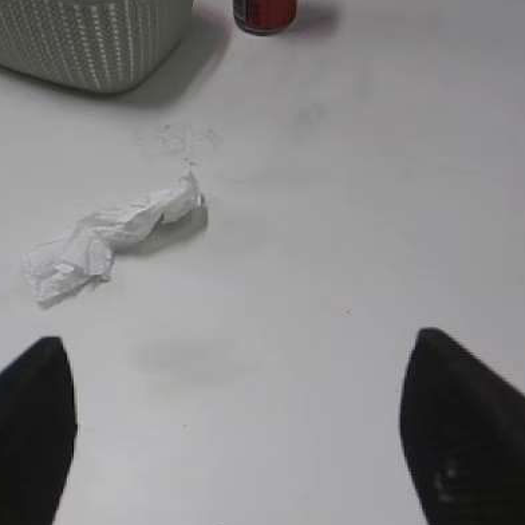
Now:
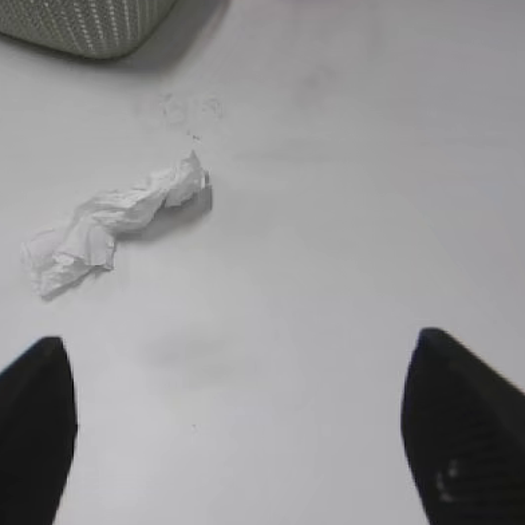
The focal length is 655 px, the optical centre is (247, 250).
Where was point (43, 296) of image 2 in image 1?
[41, 303]
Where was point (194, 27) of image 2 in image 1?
[193, 68]
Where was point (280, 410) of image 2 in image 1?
[272, 411]
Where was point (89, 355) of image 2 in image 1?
[84, 359]
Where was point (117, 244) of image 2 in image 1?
[115, 257]
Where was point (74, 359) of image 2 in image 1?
[73, 361]
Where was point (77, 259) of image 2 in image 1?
[76, 267]
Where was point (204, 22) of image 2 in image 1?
[202, 63]
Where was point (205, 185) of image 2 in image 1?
[201, 204]
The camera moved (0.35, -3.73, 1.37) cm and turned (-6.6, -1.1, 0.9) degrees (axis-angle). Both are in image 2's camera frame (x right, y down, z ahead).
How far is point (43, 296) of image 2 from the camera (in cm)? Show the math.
In image 1: (41, 303)
Lens distortion: small
Corrected for the turn = (41, 303) rotated by (6.6, 1.1, -0.9) degrees = (56, 230)
Parallax in y = 230 - 296 = -66 px
Pixels from centre = 230 - 250 = -20 px
Depth = (focal length * move down - pixels from centre * move ahead) / parallax = (655 * (-3.73) - (-20) * 1.37) / (-66) = (-2443.15 - (-27.4)) / (-66) = -2415.75 / (-66) = 36.6 cm
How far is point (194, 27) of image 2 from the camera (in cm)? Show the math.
In image 1: (193, 68)
Lens distortion: small
Corrected for the turn = (193, 68) rotated by (6.6, 1.1, -0.9) degrees = (200, -15)
Parallax in y = -15 - 27 = -42 px
Pixels from centre = -15 - 250 = -265 px
Depth = (focal length * move down - pixels from centre * move ahead) / parallax = (655 * (-3.73) - (-265) * 1.37) / (-42) = (-2443.15 - (-363.05)) / (-42) = -2080.1 / (-42) = 49.5 cm
